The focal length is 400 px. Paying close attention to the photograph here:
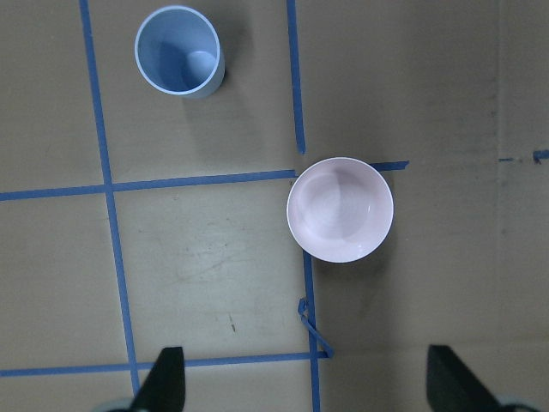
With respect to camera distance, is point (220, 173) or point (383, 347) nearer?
point (220, 173)

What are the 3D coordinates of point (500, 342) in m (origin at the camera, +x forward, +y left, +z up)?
(0.512, -0.288, -0.177)

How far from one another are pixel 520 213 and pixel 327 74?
0.953ft

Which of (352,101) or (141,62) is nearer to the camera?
(141,62)

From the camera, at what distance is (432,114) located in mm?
469

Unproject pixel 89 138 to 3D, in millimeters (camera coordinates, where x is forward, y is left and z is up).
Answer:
(479, 228, 81)

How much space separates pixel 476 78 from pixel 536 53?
0.073 metres

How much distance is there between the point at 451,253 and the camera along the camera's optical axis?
495mm

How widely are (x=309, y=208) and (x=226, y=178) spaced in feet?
0.350

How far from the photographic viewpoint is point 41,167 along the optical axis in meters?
0.486

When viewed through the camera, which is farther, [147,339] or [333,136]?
[147,339]

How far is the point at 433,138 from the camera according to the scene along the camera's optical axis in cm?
47.3

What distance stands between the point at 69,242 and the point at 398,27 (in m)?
0.474

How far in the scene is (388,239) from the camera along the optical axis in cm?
49.3

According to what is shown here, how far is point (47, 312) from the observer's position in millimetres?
516

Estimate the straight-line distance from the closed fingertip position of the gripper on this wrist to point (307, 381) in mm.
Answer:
406

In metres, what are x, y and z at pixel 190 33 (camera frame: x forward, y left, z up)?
(0.418, 0.092, 0.181)

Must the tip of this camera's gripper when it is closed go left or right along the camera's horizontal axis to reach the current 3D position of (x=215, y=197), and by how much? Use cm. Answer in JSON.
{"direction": "left", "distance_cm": 8.9}

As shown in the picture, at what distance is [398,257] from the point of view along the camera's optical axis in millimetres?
497

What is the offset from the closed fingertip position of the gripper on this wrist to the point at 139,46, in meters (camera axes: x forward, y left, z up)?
(0.209, 0.141, 0.207)

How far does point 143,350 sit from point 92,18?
415 millimetres

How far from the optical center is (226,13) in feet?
1.495

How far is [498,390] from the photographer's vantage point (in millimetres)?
523

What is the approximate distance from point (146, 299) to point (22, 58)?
32.6cm

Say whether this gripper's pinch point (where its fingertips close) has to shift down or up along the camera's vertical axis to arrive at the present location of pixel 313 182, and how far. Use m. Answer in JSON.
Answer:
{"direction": "up", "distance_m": 0.086}
